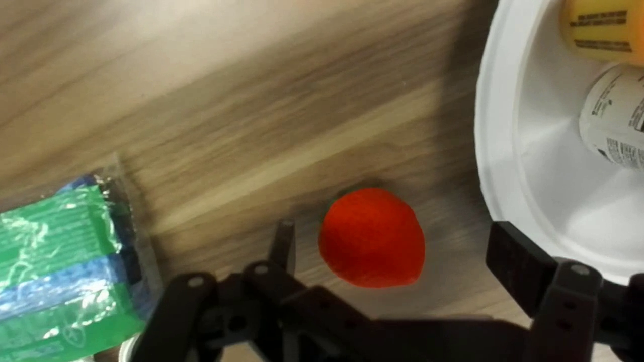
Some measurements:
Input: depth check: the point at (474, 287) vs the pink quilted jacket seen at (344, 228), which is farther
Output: no pink quilted jacket in this image
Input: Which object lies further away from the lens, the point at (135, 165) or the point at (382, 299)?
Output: the point at (382, 299)
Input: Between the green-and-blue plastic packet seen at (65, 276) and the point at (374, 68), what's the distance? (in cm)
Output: approximately 15.3 cm
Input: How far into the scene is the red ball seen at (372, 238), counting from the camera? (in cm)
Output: approximately 14.4 cm
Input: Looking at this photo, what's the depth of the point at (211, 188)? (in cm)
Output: approximately 17.4 cm
